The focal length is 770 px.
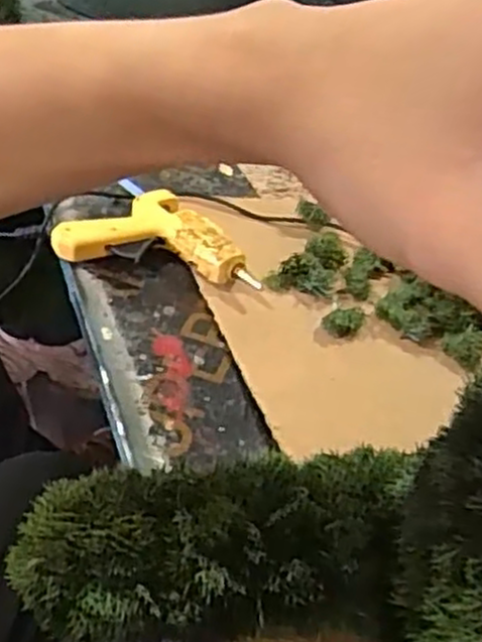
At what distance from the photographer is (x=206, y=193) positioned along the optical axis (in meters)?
0.69

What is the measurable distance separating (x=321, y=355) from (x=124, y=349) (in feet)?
0.43

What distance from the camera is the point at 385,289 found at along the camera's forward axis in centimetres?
57.6

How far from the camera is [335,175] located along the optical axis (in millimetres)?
183

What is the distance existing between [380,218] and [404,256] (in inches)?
0.41

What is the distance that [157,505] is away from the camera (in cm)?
33.4

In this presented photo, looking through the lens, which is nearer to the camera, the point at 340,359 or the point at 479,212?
the point at 479,212

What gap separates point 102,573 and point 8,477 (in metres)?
0.26

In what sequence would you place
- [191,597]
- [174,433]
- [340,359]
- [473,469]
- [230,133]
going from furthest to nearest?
[340,359], [174,433], [191,597], [473,469], [230,133]

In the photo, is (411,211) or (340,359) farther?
(340,359)

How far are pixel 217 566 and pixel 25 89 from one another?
207 mm

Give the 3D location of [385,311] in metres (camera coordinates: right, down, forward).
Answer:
(0.100, -0.008, 0.554)

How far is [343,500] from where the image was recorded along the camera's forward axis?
1.150ft

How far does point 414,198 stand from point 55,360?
3.910 feet

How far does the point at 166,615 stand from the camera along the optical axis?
32.7 centimetres

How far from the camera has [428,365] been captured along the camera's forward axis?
1.747 ft

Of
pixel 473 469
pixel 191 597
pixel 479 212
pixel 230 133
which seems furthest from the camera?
pixel 191 597

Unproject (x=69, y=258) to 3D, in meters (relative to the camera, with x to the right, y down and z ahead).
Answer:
(-0.128, -0.046, 0.561)

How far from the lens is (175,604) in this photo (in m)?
0.33

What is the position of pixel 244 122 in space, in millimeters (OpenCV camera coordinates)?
(1, -53, 200)

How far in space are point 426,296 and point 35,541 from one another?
1.109 ft

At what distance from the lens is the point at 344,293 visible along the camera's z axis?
0.57 m

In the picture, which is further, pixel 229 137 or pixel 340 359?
pixel 340 359
